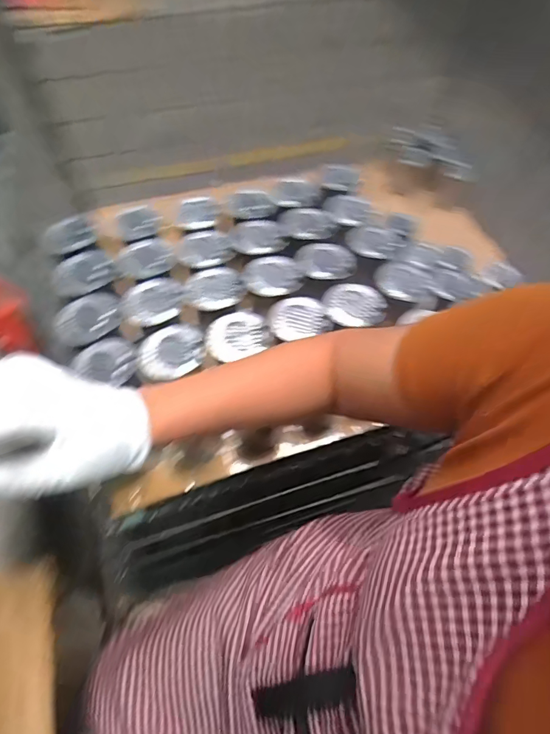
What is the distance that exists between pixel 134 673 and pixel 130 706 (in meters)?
0.030

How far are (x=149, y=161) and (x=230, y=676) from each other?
4.360 feet

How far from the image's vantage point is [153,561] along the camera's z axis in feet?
2.828

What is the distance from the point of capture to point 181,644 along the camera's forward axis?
1.584ft

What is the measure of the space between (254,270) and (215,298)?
3.20 inches

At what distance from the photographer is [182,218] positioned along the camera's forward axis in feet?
2.736

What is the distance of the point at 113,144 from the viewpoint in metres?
1.242

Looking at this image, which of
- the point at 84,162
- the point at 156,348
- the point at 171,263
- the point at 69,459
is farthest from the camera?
the point at 84,162

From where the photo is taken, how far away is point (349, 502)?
3.095ft

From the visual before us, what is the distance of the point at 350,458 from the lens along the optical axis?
796 millimetres

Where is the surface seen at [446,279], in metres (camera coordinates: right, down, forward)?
(0.362, -0.184, 0.921)

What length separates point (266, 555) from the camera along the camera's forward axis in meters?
0.512

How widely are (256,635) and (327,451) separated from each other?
34.3 cm

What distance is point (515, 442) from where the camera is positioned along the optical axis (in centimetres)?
23.7

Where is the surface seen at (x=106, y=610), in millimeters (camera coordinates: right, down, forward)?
(-370, 535, 959)

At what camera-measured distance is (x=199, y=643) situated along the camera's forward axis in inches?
18.73

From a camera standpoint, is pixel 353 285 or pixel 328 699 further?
pixel 353 285

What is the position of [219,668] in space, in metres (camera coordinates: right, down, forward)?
(-0.058, 0.315, 0.457)

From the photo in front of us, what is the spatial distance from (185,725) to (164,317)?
20.46 inches

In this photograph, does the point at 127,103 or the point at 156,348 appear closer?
the point at 156,348

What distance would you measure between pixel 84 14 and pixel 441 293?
1093 mm

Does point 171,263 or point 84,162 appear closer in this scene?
point 171,263

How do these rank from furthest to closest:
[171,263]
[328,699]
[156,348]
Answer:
[171,263] > [156,348] > [328,699]
